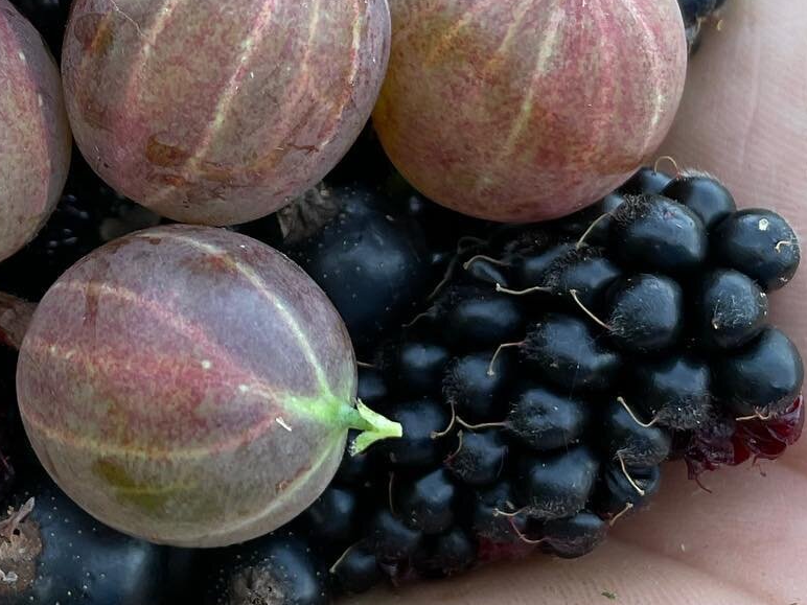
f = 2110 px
Operator: Calculate the distance from the spot at pixel 765,55 to the ripe black blackberry at pixel 569,386.
Robot: 2.7 centimeters
Operator: Checking: how far is the spot at pixel 222,101 from the spot at pixel 506,442?
1: 24.9 centimeters
2: 5.4 centimeters
3: 2.5 centimeters
4: 11.6 centimeters
Robot: 3: 2.5 centimeters
Operator: Range to the ripe black blackberry at pixel 569,386?
1: 5.4 centimeters
2: 10.9 centimeters
Robot: 2: 10.9 centimeters
Operator: how far away is the spot at pixel 765,55 from the camera in this shot
1: 77.0 centimeters
2: 41.8 centimeters
3: 12.3 centimeters
4: 22.7 centimeters
Robot: 3: 12.3 centimeters
Operator: What depth would a depth sensor at the camera report for the spot at pixel 525,235?
1: 11.5 centimeters
2: 6.0 centimeters
3: 3.1 centimeters
4: 1.6 centimeters
Robot: 1: 11.5 centimeters
